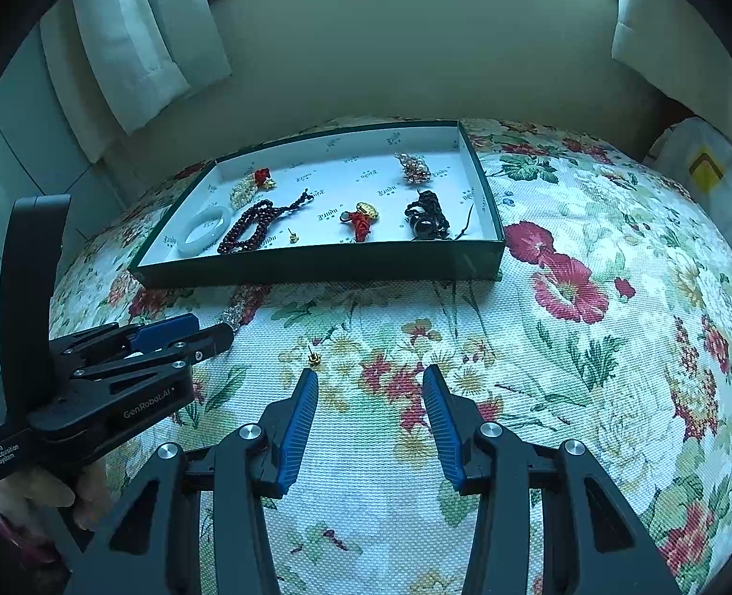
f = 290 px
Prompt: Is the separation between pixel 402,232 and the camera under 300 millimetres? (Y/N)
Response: Y

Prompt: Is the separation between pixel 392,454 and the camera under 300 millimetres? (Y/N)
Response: Y

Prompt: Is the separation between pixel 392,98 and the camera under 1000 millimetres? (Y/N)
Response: Y

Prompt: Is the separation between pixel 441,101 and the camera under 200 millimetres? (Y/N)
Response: N

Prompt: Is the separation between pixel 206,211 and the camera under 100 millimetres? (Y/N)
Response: N

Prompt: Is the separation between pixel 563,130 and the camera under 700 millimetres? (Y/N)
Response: Y

